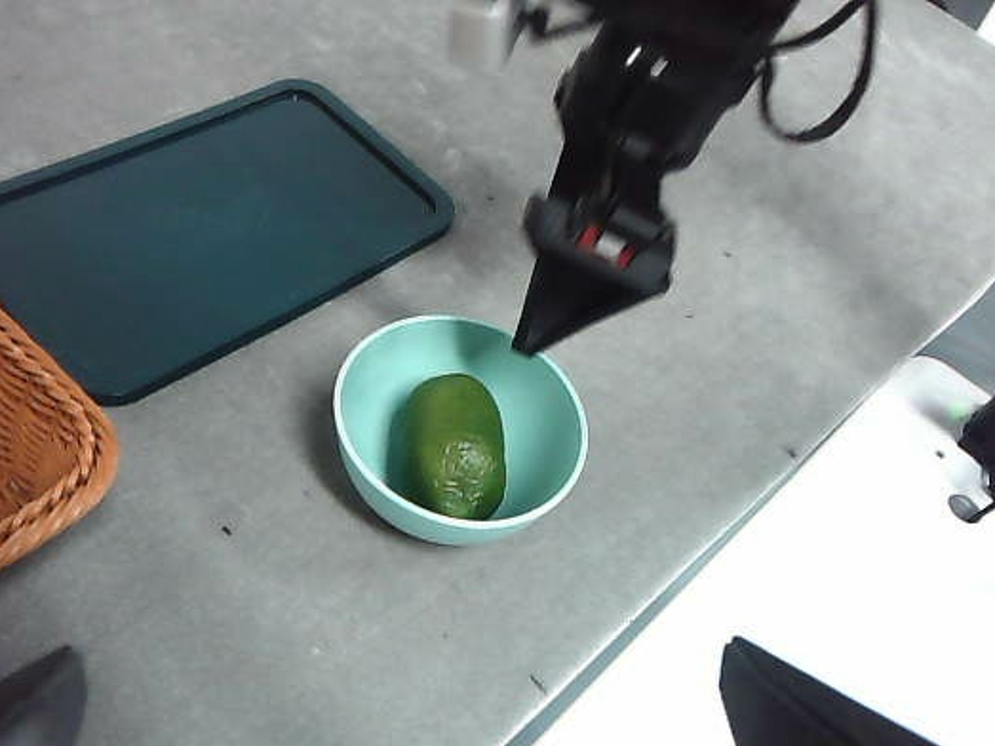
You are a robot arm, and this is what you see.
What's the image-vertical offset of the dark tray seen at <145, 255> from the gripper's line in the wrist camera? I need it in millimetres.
up by 7
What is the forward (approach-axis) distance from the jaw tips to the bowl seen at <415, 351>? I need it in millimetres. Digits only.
321
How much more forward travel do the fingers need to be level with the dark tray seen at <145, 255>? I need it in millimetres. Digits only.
387
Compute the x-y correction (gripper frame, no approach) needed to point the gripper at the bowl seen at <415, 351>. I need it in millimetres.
right by 4, down by 31
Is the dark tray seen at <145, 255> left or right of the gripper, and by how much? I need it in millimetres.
left by 147
